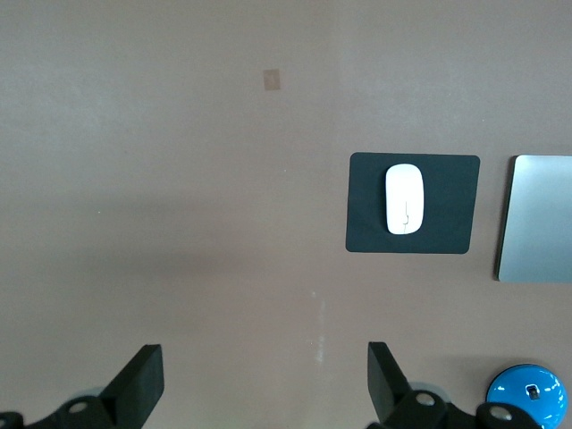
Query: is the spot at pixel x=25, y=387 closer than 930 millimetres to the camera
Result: yes
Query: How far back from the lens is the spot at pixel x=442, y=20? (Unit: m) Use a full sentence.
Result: The spot at pixel x=442, y=20 sits 0.50 metres from the camera.
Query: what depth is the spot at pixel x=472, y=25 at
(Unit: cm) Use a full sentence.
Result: The distance between the lens and the spot at pixel x=472, y=25 is 50 centimetres.
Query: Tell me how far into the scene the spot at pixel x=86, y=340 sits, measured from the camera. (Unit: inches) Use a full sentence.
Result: The estimated depth of the spot at pixel x=86, y=340 from the camera is 24 inches.
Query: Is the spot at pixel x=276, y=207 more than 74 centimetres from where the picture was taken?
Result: no
